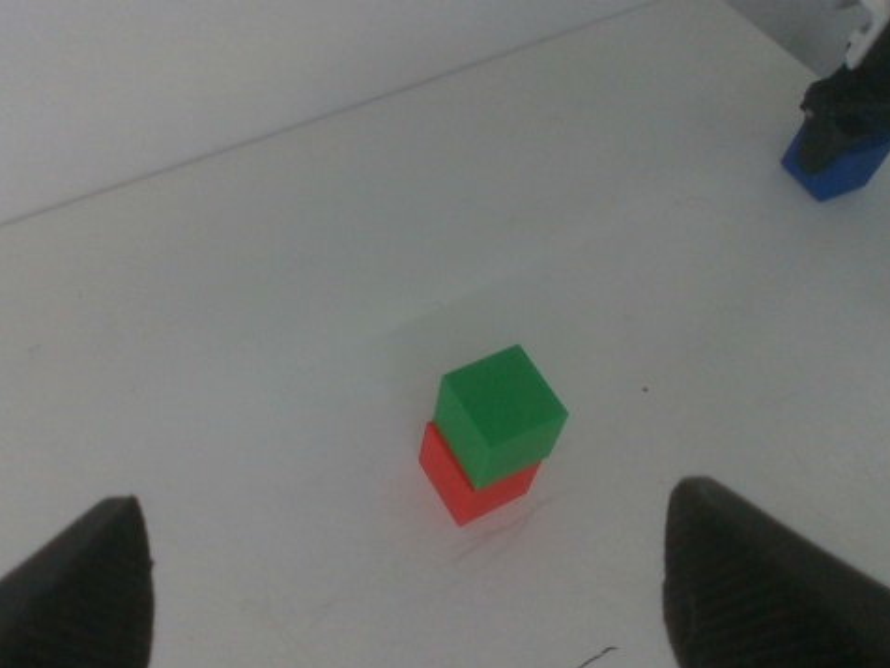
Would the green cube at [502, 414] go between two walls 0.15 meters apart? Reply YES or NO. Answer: YES.
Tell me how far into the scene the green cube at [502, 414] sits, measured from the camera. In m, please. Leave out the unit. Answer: 0.436
